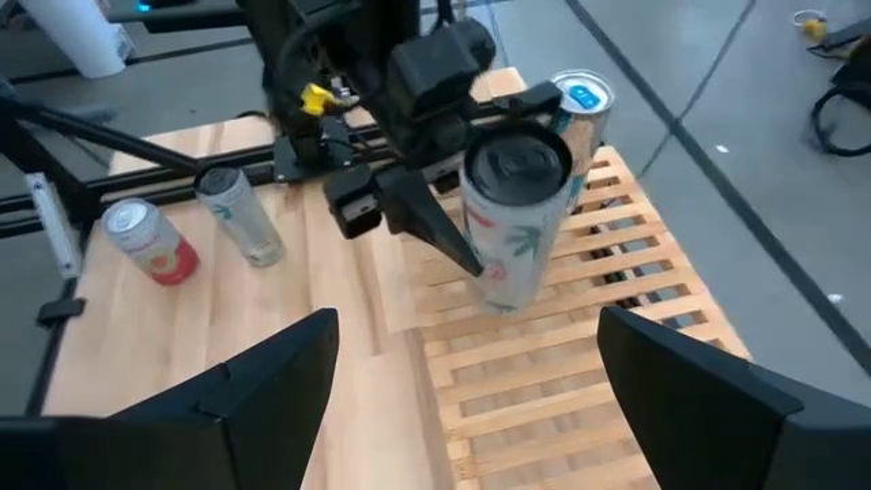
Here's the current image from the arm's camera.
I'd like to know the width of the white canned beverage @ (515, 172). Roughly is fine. ~57 mm
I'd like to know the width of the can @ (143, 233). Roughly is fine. ~60 mm
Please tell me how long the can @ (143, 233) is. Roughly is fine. ~127 mm
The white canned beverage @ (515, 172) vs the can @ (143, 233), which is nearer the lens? the white canned beverage
